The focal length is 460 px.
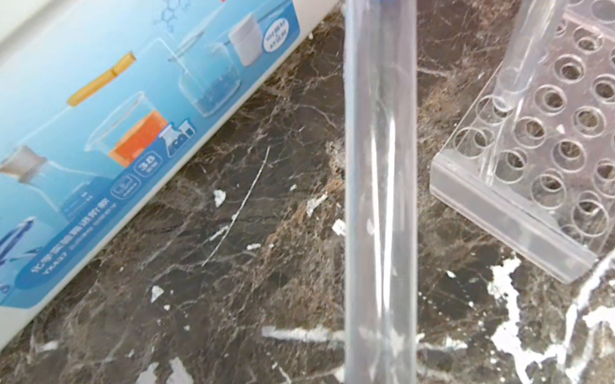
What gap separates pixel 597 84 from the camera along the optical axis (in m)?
0.193

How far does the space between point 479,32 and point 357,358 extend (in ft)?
0.708

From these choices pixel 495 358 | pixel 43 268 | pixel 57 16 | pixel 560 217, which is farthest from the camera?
pixel 43 268

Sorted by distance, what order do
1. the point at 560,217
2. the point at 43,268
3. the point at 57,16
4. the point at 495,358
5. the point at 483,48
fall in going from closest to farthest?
the point at 57,16, the point at 560,217, the point at 495,358, the point at 43,268, the point at 483,48

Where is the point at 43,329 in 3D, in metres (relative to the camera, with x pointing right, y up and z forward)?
(-0.125, -0.061, 0.253)

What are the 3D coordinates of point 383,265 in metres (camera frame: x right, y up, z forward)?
(0.016, -0.013, 0.092)

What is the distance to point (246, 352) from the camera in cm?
22.5

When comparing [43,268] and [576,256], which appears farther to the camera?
[43,268]

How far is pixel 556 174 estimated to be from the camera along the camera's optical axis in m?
0.184

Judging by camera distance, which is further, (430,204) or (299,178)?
(299,178)

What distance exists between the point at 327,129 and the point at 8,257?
14.7cm

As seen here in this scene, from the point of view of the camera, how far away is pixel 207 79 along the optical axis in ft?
0.736

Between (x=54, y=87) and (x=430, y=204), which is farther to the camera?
(x=430, y=204)

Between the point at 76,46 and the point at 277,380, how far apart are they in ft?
0.489

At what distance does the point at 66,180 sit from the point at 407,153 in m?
0.156

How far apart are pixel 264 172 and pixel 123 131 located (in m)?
0.073

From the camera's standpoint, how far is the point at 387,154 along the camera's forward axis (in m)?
0.091

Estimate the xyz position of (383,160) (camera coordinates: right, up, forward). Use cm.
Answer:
(1.6, 0.6, 9.2)

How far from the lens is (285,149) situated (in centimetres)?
25.5

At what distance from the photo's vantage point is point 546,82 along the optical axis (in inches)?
7.82

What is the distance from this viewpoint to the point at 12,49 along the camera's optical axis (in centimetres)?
15.2

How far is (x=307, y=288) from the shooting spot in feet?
0.747

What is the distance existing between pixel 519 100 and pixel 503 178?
0.127ft
